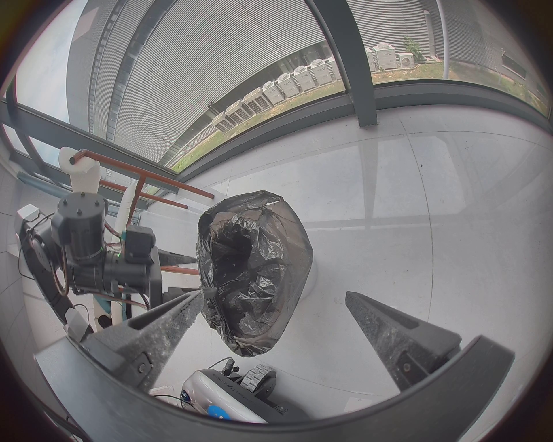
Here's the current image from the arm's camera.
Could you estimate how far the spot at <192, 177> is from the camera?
Somewhere near 1047 mm.
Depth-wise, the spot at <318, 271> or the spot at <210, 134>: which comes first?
I'd say the spot at <318, 271>.
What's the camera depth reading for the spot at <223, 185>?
About 773 mm from the camera.
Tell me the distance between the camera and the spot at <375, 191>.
It's 365 mm away.
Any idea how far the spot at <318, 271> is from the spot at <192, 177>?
That's roughly 1114 mm.
